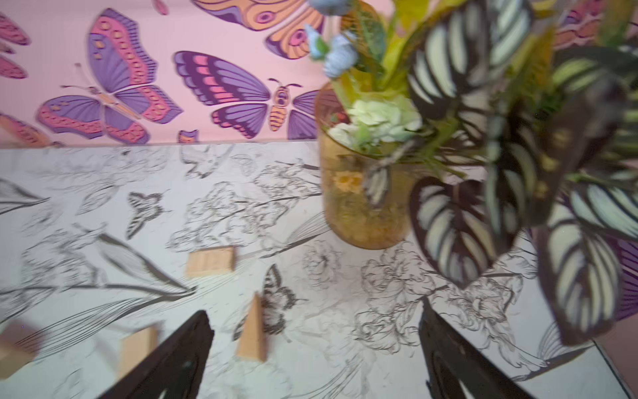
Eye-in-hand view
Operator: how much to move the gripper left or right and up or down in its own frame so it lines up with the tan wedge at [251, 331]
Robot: 0.068 meters left; 0.137 meters down
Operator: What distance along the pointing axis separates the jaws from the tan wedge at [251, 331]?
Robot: around 0.088 meters
